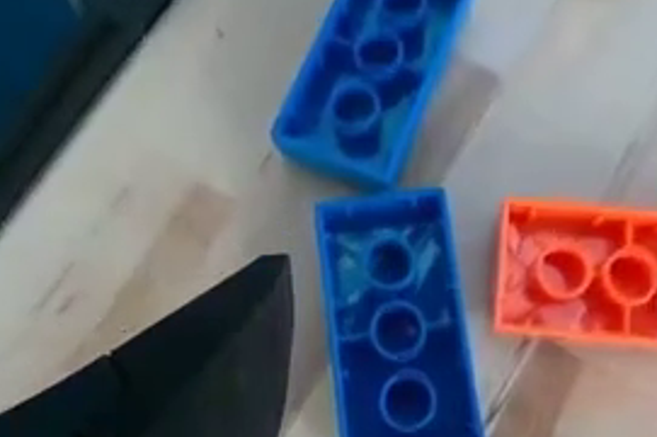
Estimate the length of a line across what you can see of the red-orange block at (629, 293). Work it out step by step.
Physical span ≈ 3.2 cm
Endpoints: (625, 343), (637, 210)
Span in pixels = √((637 − 625)² + (343 − 210)²) = 134 px
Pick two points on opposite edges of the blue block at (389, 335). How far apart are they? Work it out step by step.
Physical span ≈ 3.2 cm
Endpoints: (331, 344), (463, 325)
Span in pixels = √((463 − 331)² + (344 − 325)²) = 133 px
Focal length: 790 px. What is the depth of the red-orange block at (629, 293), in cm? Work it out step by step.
Distance = focal length × physical span ÷ span in pixels = 790 × 3.2 ÷ 134 = 18.9 cm
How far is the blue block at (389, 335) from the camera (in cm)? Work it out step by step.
Distance = focal length × physical span ÷ span in pixels = 790 × 3.2 ÷ 133 = 19.0 cm
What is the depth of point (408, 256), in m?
0.195
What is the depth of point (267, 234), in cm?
20.8
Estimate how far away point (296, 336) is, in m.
0.202
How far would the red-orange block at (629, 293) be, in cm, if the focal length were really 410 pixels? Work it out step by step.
Distance = focal length × physical span ÷ span in pixels = 410 × 3.2 ÷ 134 = 9.8 cm
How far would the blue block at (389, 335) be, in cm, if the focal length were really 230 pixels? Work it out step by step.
Distance = focal length × physical span ÷ span in pixels = 230 × 3.2 ÷ 133 = 5.5 cm
